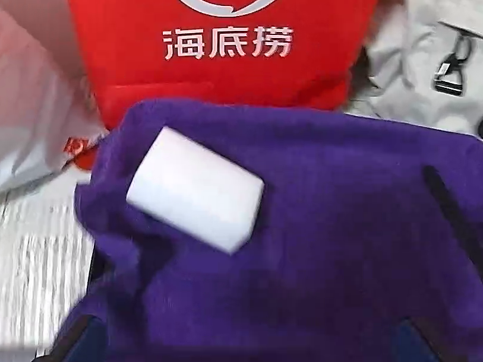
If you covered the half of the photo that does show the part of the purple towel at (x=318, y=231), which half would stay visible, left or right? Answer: left
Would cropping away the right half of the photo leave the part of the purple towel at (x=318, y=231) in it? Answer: no
